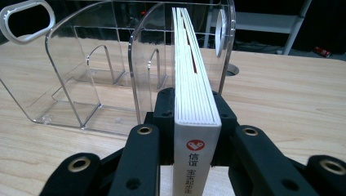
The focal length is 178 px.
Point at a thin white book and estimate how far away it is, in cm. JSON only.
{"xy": [192, 73], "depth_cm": 9.8}
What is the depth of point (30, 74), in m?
0.230
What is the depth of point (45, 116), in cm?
24.7
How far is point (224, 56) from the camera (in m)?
0.137
